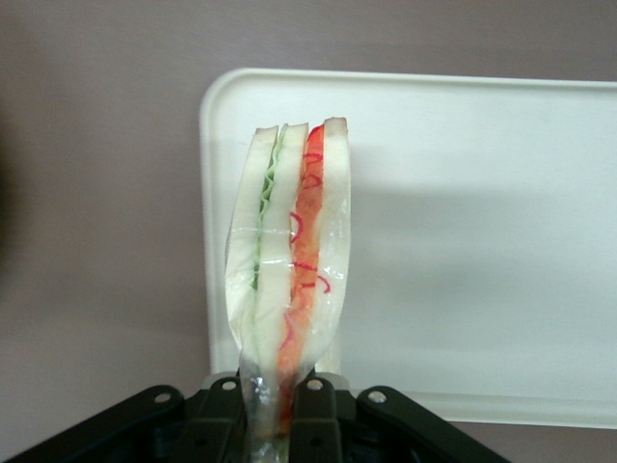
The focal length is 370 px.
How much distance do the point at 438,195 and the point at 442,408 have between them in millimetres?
183

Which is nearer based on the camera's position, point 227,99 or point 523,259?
point 227,99

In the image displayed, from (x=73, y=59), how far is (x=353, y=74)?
0.190 meters

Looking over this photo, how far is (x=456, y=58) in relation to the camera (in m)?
0.245

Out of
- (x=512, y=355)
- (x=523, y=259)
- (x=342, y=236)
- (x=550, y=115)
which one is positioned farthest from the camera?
(x=512, y=355)

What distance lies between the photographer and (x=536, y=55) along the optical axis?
243 mm

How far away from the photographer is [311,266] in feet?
0.464

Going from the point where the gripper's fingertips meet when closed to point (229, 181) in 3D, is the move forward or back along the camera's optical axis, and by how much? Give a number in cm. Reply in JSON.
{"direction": "forward", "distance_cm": 10.8}

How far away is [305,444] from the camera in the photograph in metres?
0.085

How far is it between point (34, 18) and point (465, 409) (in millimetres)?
434

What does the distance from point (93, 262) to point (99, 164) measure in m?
0.079

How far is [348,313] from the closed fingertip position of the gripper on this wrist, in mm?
141

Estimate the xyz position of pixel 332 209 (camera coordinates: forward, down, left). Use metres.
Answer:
(0.153, -0.011, -0.009)

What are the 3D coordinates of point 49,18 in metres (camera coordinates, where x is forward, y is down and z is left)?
(0.247, -0.144, 0.173)

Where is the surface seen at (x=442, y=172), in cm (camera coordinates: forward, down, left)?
(26.4, -4.6, -9.3)

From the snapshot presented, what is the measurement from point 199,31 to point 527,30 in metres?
0.214

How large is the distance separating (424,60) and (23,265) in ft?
1.114

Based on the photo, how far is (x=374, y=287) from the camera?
0.953 feet

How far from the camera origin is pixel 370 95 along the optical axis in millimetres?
252

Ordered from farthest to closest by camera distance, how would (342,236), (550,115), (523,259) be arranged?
1. (523,259)
2. (550,115)
3. (342,236)

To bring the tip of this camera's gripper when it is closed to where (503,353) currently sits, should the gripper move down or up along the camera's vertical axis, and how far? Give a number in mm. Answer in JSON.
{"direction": "down", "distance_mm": 43}

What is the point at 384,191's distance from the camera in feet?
0.883

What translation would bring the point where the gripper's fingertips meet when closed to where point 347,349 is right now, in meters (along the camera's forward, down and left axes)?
(0.144, 0.040, -0.042)

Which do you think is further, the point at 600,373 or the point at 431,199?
the point at 600,373

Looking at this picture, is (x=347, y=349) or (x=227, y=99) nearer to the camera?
(x=227, y=99)

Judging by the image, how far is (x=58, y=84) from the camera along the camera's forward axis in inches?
10.16

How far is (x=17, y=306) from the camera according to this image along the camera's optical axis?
0.308 meters
